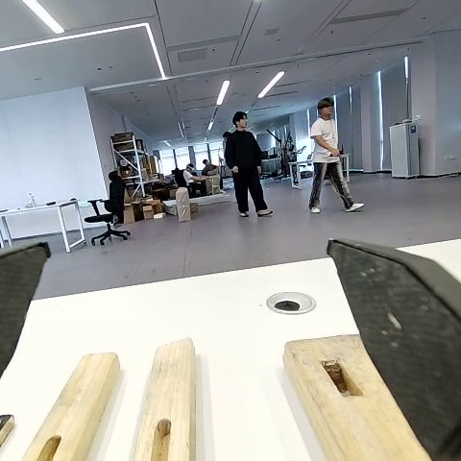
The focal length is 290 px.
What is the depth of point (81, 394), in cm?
24.8
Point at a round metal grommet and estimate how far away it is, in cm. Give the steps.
Position in the image: (290, 303)
Edge pixels: (267, 303), (315, 303)
Span in the image = 315 − 267 = 48 px
True span ≈ 6.5 cm
Distance = focal length × true span ÷ span in the image = 290 × 6.5 ÷ 48 = 39.3 cm
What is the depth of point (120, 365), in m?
0.302
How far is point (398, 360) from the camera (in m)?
0.063
